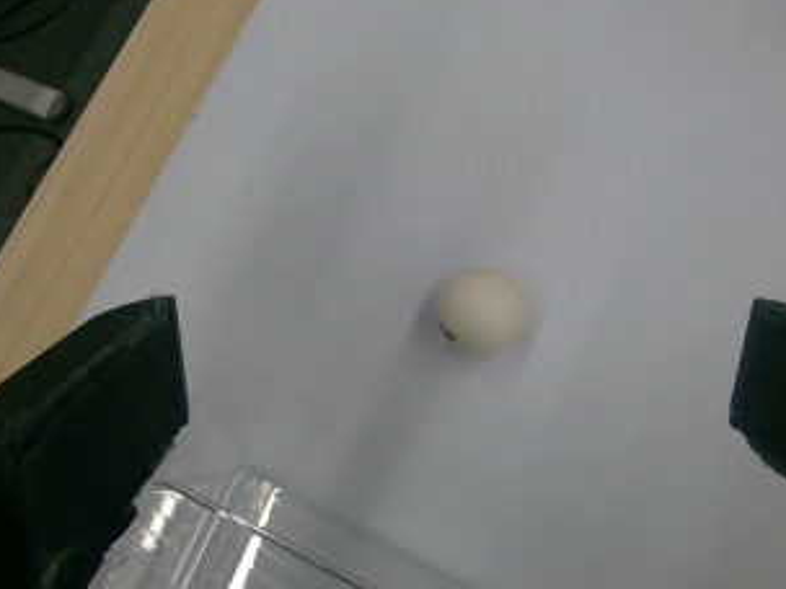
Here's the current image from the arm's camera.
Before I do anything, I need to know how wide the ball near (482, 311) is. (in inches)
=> 1.6 inches.
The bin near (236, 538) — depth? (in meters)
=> 0.279 meters.
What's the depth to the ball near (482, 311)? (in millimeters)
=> 248 millimeters.
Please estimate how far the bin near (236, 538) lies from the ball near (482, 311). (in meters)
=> 0.168 meters.
